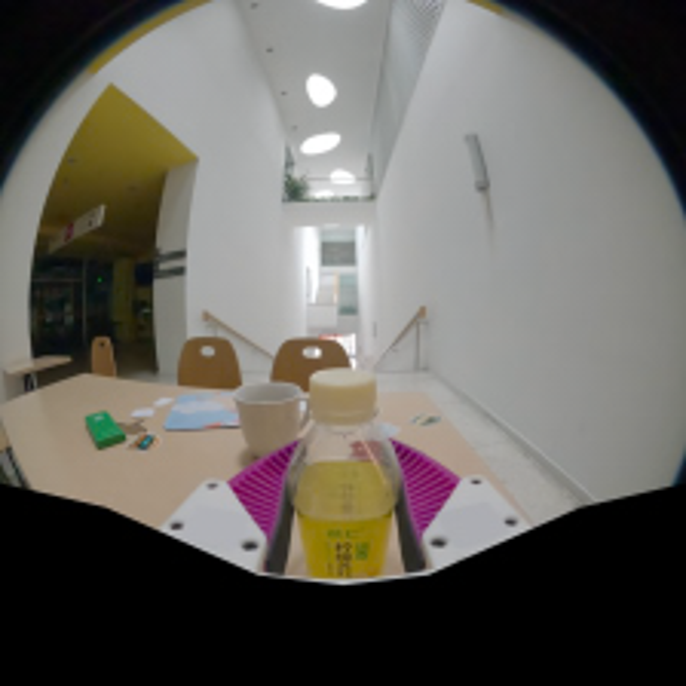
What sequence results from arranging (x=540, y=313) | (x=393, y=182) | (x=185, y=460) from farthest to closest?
(x=393, y=182) > (x=540, y=313) > (x=185, y=460)

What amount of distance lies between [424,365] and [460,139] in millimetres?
3280

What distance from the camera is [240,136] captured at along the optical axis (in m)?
3.33

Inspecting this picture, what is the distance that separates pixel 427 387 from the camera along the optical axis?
341.9 cm

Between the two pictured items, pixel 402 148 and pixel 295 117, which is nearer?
pixel 402 148

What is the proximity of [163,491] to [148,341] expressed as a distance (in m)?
6.83

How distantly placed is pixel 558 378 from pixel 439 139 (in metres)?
2.89

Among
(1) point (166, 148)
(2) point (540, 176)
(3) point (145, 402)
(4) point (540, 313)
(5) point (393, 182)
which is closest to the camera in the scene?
(3) point (145, 402)

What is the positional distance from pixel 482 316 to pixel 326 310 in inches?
191.54

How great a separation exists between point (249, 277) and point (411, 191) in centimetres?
310.7

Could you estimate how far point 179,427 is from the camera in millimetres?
386

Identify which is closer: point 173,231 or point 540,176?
point 540,176

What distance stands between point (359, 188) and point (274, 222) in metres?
2.25

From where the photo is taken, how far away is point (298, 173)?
565.2cm

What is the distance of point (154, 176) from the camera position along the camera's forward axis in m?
2.59

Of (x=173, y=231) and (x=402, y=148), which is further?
(x=402, y=148)

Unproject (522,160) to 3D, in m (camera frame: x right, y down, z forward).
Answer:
(1.287, -1.305, 1.230)

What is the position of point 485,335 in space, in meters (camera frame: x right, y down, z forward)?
(1.363, -0.064, 2.324)

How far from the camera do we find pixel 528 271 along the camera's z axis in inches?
61.72

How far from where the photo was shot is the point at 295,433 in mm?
325

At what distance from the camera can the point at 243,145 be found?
350.8 cm

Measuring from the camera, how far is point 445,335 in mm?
3239

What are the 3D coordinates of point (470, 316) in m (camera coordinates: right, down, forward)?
(1.327, -0.262, 2.587)
